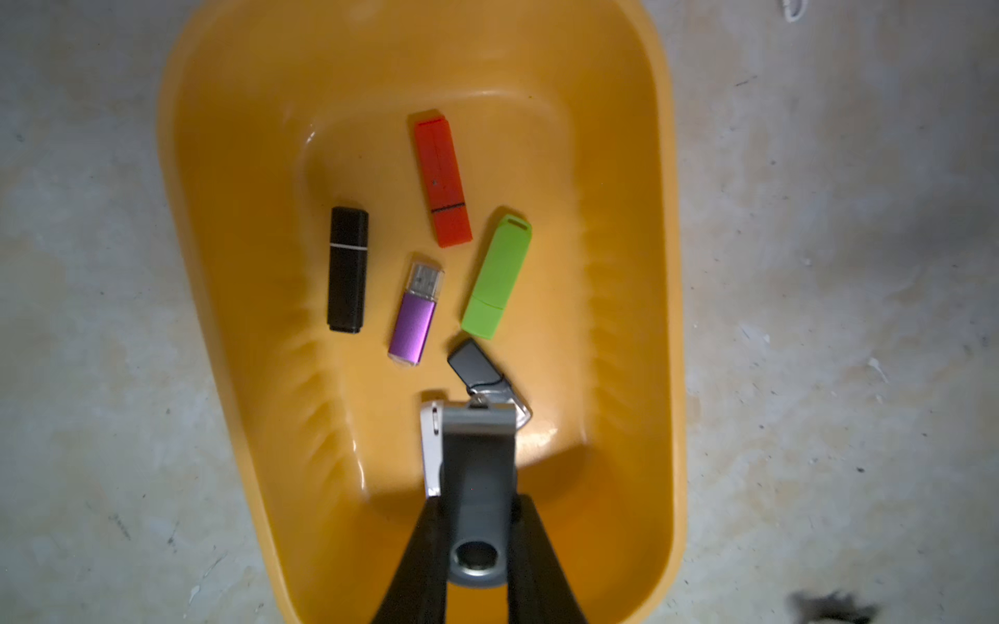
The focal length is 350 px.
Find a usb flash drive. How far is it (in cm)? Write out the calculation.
Pixel: (418, 306)
Edges: (401, 363), (429, 266)
Apparent span = sqrt((429 - 401)**2 + (363 - 266)**2) = 101 px
Physical span ~ 4.9 cm
Distance from the camera = focal length * physical span / apparent span = 350 * 4.9 / 101 = 17.0 cm
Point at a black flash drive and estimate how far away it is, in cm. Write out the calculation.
Pixel: (348, 224)
Edges: (345, 331), (350, 208)
Apparent span = sqrt((350 - 345)**2 + (331 - 208)**2) = 123 px
Physical span ~ 5.7 cm
Distance from the camera = focal length * physical span / apparent span = 350 * 5.7 / 123 = 16.2 cm
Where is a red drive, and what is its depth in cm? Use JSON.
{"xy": [435, 146], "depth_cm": 16.8}
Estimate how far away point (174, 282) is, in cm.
17.7
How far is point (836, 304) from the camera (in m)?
0.20
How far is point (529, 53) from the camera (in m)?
0.15
